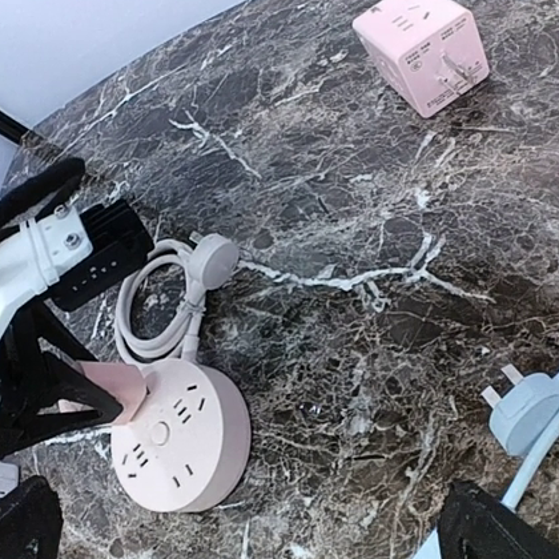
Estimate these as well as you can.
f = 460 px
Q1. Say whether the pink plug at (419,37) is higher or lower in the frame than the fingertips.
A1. Higher

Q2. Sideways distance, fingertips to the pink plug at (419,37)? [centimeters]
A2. Right by 9.7 centimeters

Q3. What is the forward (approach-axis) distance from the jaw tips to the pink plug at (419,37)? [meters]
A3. 0.204 meters

